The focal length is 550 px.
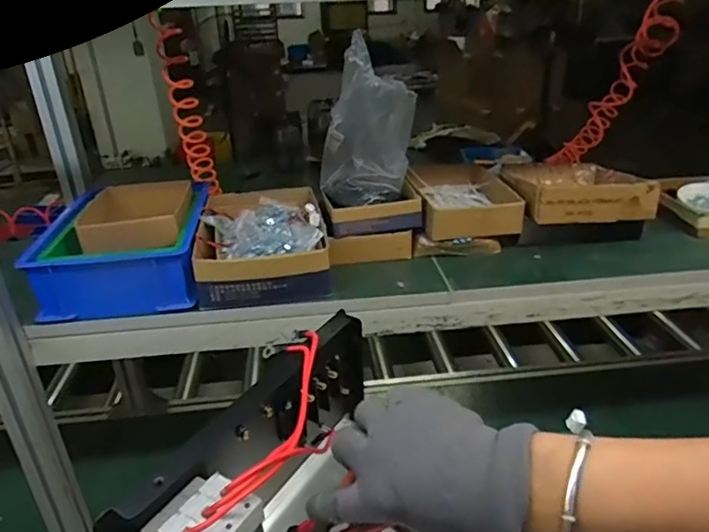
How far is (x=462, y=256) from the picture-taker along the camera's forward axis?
81.2 cm

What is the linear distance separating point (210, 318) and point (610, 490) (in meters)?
0.54

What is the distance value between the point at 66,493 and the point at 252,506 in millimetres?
548

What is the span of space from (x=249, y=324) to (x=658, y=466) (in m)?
0.54

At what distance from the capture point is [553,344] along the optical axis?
4.539 feet

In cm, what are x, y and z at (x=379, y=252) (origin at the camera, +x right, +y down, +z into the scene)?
(3.7, -1.9, 80.6)

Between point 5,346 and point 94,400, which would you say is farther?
point 94,400

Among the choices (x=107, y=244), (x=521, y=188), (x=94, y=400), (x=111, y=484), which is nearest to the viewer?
(x=107, y=244)

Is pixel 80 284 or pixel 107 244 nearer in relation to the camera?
pixel 80 284

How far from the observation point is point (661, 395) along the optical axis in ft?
3.71

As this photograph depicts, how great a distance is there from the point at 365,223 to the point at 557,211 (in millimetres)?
273

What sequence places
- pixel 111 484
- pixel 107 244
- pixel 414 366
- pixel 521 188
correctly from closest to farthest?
pixel 107 244, pixel 521 188, pixel 111 484, pixel 414 366

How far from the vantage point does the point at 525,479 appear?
30.6 cm

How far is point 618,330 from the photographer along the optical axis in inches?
53.69

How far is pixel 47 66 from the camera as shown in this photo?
85.3cm

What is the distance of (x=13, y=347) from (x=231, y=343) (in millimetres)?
259

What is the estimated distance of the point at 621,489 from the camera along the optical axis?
28.6 centimetres

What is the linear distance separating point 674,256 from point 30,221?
6.161 feet

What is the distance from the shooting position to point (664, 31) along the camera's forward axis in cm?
143.2

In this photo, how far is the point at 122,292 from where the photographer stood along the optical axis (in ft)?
2.26

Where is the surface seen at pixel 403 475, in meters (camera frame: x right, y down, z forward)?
(0.029, 0.124, 0.327)

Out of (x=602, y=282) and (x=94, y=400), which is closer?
(x=602, y=282)

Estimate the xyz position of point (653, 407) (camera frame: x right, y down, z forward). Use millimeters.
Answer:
(614, 289, 1130)
